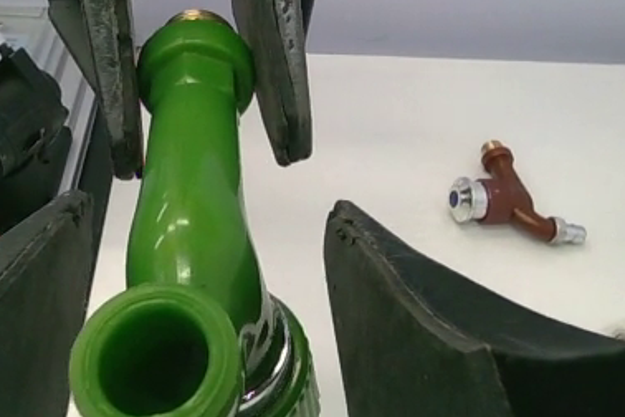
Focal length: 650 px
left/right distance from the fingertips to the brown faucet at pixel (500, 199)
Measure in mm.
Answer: right: 234 millimeters
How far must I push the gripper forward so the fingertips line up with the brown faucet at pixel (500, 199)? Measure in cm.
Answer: 21.6 centimeters
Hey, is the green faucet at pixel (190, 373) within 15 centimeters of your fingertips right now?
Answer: yes
